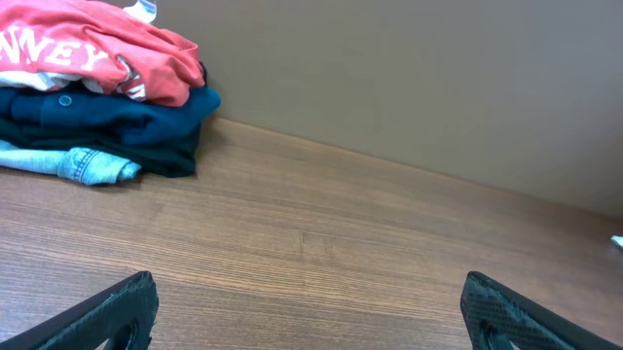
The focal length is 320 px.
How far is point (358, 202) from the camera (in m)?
0.486
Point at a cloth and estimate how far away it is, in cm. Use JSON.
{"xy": [81, 164], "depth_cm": 33.5}
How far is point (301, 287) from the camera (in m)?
0.313
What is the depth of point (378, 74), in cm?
56.5
